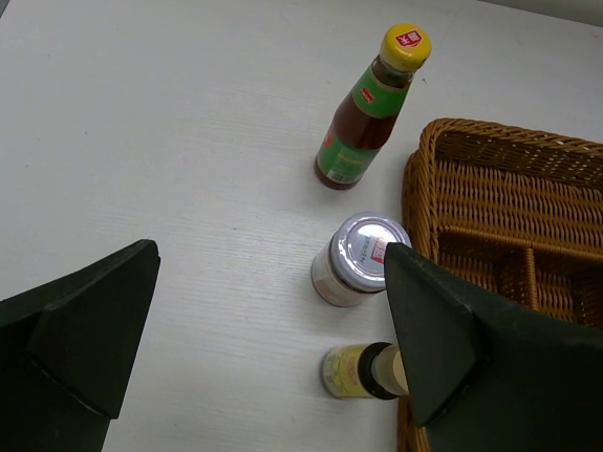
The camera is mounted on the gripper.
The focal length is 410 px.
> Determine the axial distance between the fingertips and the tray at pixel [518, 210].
0.201 m
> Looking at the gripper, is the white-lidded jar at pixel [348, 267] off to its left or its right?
right
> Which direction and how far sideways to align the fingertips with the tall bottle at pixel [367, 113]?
right 0.070 m
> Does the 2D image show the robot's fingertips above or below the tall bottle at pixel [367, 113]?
below
